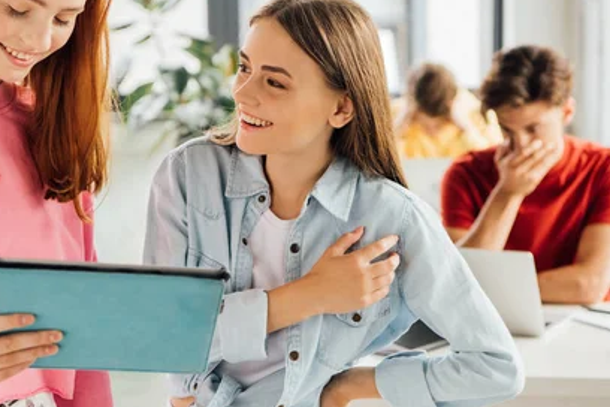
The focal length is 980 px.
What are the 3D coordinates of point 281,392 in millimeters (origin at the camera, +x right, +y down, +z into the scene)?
(-32, 257, 1341)

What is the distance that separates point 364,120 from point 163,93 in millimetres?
3297

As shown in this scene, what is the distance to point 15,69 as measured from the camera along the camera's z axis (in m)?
1.20

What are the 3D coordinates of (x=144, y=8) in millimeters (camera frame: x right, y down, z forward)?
(-764, -928, 4646)

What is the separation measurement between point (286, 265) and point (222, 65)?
339 centimetres

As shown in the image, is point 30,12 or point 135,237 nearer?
point 30,12

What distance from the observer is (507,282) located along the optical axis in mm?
2084

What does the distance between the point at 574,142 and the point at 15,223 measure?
1.88 m

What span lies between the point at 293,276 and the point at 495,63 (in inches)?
58.3

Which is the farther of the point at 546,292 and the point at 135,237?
the point at 135,237

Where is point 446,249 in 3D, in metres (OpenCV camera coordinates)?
(0.20, 0.06, 1.37)

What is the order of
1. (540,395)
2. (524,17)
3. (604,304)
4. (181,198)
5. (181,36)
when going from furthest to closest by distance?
(524,17), (181,36), (604,304), (540,395), (181,198)

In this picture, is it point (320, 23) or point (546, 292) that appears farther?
point (546, 292)

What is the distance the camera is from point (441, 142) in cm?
486

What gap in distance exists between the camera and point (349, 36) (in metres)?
1.36

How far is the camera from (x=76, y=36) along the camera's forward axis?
4.30ft

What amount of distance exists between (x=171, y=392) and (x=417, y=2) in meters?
5.33

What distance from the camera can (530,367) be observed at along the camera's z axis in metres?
1.97

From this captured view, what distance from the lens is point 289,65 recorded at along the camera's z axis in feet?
4.43

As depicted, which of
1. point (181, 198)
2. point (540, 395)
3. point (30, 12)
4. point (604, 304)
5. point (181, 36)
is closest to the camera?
point (30, 12)

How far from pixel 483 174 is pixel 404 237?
1.48 m

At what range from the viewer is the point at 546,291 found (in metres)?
2.46

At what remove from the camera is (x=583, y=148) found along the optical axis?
9.01 feet
